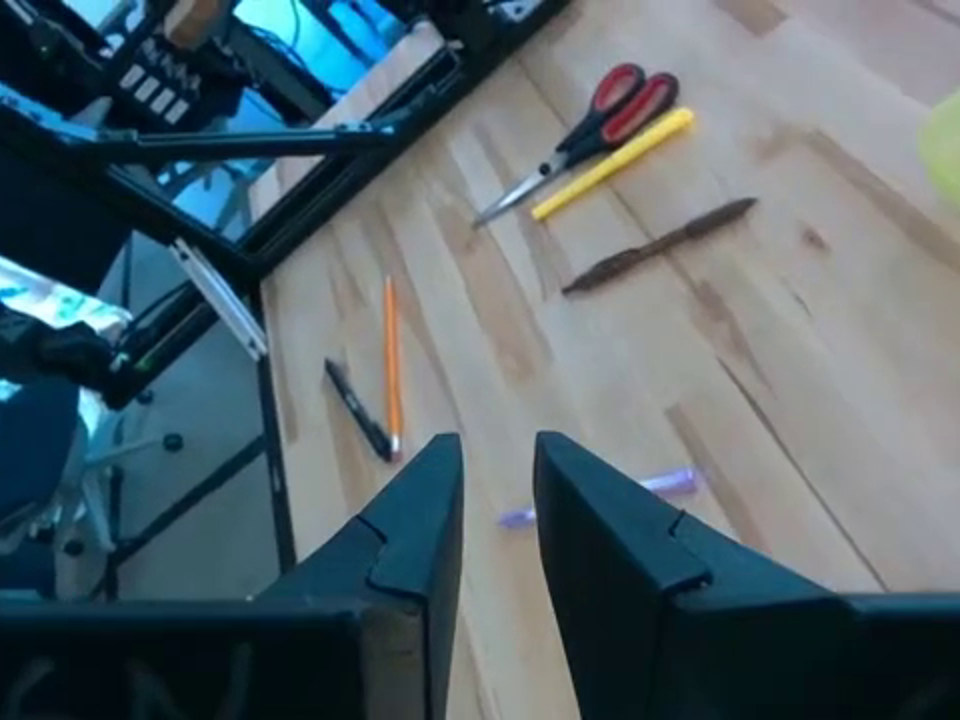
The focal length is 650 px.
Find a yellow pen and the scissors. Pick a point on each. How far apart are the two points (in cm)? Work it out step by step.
Yellow pen: at (617, 163), depth ≈ 49.0 cm
Scissors: at (581, 137), depth ≈ 52.0 cm
Difference across the image ≈ 3.6 cm
Depth difference = 52.0 − 49.0 = 3.0 cm
Distance = √(difference across the image² + depth difference²) = √(3.6² + 3.0²) = 4.7 cm
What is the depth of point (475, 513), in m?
0.45
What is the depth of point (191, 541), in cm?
206.6
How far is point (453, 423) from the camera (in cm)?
49.7
